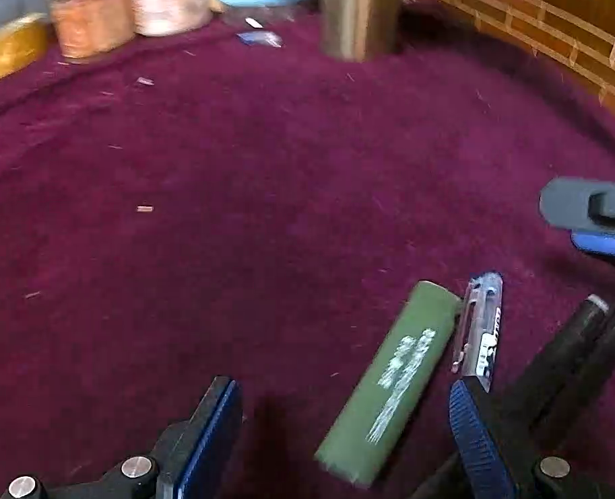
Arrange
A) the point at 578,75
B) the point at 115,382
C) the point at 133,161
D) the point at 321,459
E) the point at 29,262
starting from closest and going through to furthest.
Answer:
the point at 321,459 < the point at 115,382 < the point at 29,262 < the point at 133,161 < the point at 578,75

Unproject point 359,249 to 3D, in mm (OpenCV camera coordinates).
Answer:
(22, 0, 178)

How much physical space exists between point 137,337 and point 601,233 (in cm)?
17.4

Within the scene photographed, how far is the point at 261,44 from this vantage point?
334 mm

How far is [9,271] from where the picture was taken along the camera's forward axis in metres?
0.172

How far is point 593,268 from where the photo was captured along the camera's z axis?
6.72 inches

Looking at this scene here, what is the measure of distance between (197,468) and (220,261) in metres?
0.107

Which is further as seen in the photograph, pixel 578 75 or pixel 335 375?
pixel 578 75

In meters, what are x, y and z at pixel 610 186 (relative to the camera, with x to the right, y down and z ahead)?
(0.100, -0.023, 0.110)

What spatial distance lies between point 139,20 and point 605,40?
2.755 ft

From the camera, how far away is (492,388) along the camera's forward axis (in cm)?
13.3

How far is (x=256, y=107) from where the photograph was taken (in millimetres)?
260

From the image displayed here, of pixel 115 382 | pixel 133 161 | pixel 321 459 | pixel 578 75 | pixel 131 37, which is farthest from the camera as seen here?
pixel 578 75

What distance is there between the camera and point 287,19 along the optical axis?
1.217 feet

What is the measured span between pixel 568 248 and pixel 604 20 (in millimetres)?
779

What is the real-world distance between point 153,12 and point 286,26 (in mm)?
137

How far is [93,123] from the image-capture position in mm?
259

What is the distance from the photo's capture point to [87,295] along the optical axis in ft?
0.533

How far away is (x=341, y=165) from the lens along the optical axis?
0.218 m

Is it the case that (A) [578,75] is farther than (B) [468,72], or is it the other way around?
(A) [578,75]

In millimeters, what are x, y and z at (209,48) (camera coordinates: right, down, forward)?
(-91, -181, 333)

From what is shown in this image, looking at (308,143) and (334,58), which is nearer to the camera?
(308,143)

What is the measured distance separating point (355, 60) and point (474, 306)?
241 millimetres
